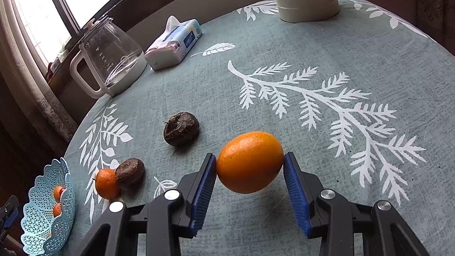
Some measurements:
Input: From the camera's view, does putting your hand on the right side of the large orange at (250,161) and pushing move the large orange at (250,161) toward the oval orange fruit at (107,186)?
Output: yes
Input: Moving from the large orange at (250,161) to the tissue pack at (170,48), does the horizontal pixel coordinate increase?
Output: no
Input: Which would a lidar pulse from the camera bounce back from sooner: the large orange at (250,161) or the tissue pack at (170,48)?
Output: the large orange
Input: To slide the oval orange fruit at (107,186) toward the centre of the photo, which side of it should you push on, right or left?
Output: left
